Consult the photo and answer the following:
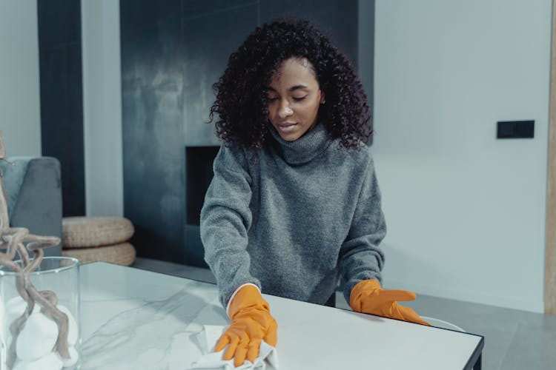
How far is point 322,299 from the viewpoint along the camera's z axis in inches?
40.4

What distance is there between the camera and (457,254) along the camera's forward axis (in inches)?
83.5

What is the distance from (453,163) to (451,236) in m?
0.35

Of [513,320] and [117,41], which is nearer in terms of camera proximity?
[513,320]

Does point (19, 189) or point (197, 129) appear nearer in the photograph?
point (19, 189)

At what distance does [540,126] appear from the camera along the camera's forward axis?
191cm

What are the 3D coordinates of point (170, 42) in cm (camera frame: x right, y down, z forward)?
(-68, -91, 283)

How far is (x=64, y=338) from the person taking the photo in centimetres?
47

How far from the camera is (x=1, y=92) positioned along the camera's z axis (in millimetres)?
3432

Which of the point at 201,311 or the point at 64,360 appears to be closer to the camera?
the point at 64,360

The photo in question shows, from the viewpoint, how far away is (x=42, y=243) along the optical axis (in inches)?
18.1

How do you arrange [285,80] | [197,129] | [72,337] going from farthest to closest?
[197,129] → [285,80] → [72,337]

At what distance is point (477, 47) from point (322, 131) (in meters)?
1.42

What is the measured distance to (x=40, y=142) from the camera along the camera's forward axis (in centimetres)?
369

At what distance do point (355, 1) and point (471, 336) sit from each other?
69.2 inches

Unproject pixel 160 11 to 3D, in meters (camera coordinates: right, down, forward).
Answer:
(-0.76, -1.12, 2.88)

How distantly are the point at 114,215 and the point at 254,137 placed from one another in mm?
2647

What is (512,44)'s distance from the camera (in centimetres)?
195

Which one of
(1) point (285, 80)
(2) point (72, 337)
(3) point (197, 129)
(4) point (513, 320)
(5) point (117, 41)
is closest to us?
(2) point (72, 337)

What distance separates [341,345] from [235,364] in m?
0.14

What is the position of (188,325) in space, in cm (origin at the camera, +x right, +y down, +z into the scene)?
(-13, 21, 66)

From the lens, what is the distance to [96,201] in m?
3.41

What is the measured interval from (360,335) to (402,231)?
5.66 ft
